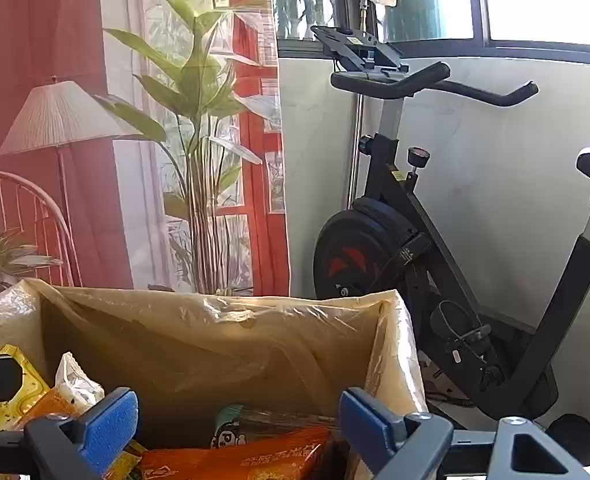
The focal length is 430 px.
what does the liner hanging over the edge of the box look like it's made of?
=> thin plastic
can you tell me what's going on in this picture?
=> a gripper with blue tips is held over an open box of shiny packets, with an exercise bike by a pale wall and a plant and lamp scene behind it.
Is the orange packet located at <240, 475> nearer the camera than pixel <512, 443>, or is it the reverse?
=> pixel <512, 443>
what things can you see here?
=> exercise bike, lined box, packets, plant, lamp, windows, blue gripper tips
